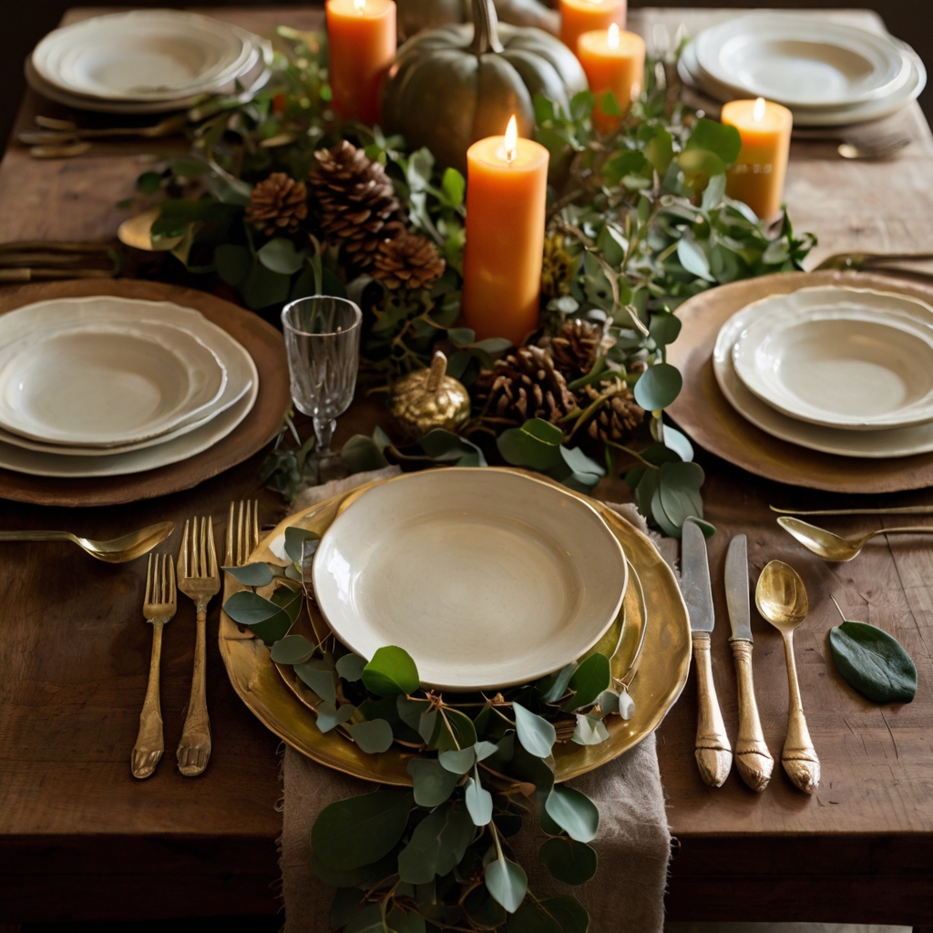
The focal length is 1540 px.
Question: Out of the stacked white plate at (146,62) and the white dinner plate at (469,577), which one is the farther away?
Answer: the stacked white plate

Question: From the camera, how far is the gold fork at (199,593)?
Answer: 105.3 centimeters

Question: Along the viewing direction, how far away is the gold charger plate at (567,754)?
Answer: 94.0 centimeters

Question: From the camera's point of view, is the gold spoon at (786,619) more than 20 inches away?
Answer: yes

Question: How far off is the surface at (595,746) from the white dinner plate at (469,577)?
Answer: 15.9 centimeters

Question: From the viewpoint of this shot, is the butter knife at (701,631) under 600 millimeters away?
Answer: no

